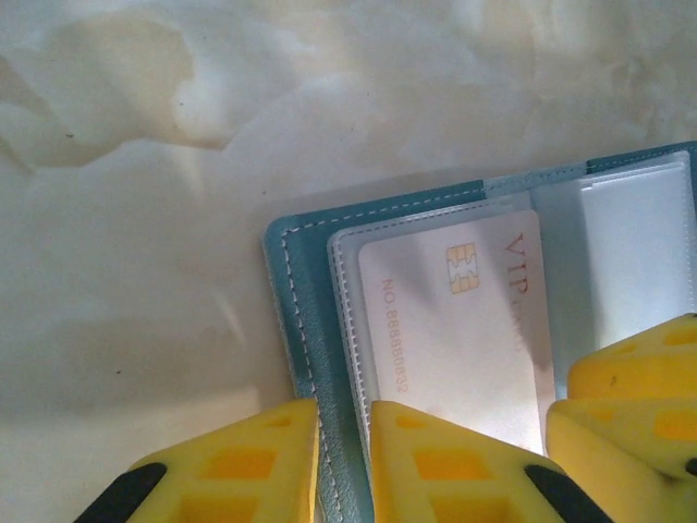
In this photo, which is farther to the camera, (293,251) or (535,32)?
(535,32)

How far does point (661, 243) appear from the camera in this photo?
0.14 metres

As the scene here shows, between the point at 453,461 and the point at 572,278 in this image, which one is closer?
the point at 453,461

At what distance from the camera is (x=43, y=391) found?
3.09 inches

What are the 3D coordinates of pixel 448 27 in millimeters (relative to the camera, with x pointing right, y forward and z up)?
(28, 111, 62)

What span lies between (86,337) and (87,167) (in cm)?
3.2

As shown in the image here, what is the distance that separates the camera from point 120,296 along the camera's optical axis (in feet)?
0.27

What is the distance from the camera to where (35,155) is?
0.251 ft

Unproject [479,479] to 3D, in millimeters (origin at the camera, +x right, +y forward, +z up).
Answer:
(21, 63, -32)

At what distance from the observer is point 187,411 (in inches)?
3.51

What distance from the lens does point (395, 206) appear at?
0.334ft

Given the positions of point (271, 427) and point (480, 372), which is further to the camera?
point (480, 372)

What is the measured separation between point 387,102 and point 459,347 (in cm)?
6.2

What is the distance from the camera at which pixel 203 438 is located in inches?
2.83

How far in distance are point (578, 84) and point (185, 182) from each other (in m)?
0.12

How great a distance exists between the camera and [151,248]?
85mm

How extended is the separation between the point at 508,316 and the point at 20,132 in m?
0.11

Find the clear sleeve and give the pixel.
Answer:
(346,327)
